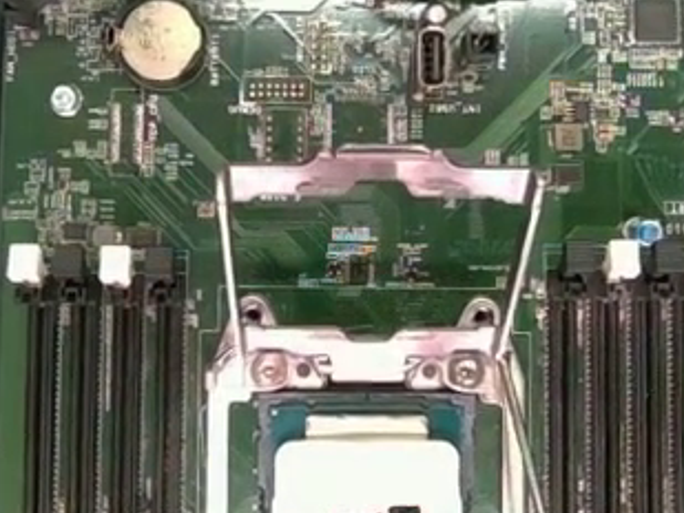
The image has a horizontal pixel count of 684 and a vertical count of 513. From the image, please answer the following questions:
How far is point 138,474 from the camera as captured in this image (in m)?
0.211

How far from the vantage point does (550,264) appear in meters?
0.214

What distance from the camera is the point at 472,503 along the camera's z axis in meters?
0.213

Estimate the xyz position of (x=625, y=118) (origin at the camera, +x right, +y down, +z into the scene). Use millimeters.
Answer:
(70, -34, 216)

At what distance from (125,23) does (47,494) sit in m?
0.113

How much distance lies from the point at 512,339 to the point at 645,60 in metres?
0.077

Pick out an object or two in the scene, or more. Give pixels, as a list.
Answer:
- cpu cover (381, 180)

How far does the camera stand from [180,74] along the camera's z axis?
20.8 centimetres

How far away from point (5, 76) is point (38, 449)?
0.091 metres

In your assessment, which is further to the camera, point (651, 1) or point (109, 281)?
point (651, 1)

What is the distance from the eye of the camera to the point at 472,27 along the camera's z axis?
216 millimetres

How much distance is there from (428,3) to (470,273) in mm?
68

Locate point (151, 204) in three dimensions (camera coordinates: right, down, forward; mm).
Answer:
(-46, -13, 213)

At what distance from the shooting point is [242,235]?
0.214 meters

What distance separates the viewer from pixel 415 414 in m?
0.208

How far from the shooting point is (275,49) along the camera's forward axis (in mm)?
214
